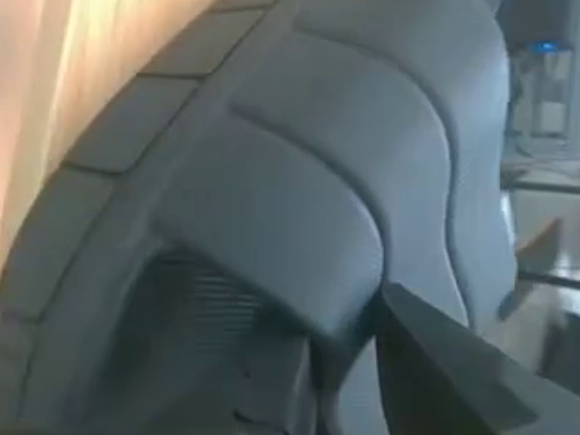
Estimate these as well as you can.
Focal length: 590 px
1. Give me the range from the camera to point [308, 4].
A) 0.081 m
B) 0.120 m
B
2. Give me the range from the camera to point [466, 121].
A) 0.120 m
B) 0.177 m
A
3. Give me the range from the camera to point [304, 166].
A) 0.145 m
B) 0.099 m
B
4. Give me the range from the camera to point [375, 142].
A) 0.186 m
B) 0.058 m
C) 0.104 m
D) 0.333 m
C
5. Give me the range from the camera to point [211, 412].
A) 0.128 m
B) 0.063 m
B
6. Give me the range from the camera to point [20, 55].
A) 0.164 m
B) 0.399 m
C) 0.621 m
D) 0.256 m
D
